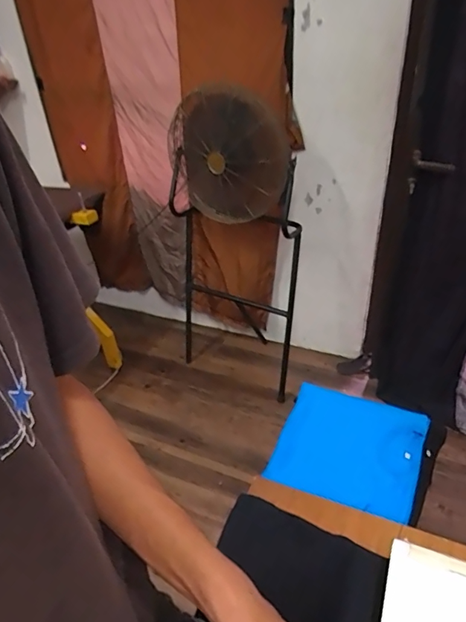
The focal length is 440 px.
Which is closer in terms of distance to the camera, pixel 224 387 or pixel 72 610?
pixel 72 610

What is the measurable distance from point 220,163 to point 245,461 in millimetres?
1147

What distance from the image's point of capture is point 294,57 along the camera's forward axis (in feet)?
5.050

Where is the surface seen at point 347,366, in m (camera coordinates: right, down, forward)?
(0.558, 0.270, 2.147)

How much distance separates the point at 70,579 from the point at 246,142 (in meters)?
1.447

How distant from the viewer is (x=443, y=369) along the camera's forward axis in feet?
6.454

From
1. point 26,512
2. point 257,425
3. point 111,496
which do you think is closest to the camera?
point 26,512

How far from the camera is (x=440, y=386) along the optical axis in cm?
198.5

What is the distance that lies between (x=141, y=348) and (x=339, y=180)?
1348 millimetres

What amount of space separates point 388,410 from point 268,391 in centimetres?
92.0

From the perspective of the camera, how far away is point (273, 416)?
1947 millimetres

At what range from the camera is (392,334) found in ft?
6.739

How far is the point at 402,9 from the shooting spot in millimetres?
1280

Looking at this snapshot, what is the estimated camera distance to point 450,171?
154.4cm

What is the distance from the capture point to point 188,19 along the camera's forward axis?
150.6 cm

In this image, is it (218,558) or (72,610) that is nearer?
(72,610)

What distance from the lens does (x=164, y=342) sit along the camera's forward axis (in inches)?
93.38

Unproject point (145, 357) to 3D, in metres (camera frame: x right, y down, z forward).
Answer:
(-0.468, 0.248, 2.359)

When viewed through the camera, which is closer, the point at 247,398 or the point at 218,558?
the point at 218,558

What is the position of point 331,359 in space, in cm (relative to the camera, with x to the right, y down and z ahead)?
(49.8, 24.5, 221.7)

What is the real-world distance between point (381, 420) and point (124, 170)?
167.5 centimetres

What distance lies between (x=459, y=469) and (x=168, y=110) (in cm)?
178.6

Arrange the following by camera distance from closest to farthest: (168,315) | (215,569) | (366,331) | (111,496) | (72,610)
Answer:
1. (72,610)
2. (215,569)
3. (111,496)
4. (366,331)
5. (168,315)
